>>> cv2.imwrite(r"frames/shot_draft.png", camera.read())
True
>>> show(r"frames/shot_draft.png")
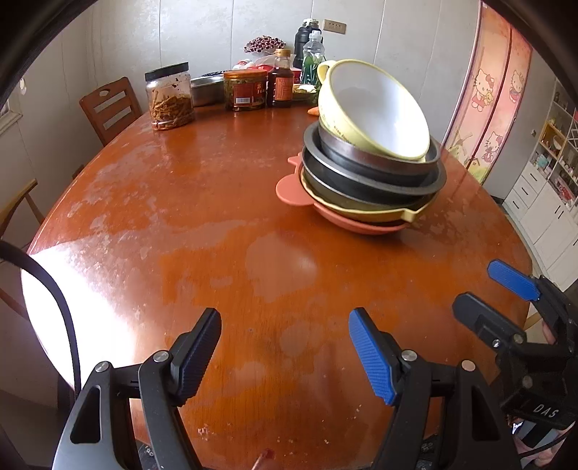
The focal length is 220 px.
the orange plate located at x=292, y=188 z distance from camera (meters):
0.19
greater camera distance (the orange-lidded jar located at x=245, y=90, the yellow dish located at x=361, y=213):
orange-lidded jar
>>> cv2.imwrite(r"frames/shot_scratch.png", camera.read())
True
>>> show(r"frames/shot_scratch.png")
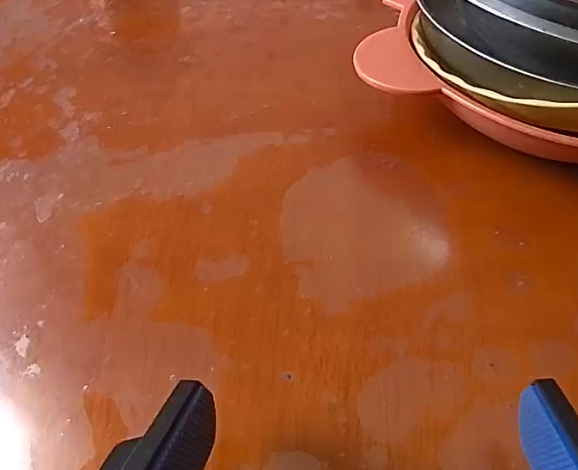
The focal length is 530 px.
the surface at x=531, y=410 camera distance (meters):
0.10
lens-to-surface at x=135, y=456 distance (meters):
0.09
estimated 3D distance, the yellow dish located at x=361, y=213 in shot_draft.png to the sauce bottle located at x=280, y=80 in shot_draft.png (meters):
0.42
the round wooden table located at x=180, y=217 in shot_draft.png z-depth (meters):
0.20
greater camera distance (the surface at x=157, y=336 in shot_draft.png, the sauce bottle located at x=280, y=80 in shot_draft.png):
sauce bottle located at x=280, y=80 in shot_draft.png
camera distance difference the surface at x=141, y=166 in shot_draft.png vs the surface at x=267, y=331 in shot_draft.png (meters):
0.12
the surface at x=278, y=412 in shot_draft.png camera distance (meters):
0.11
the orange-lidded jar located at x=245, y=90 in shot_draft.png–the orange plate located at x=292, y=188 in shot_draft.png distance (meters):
0.36
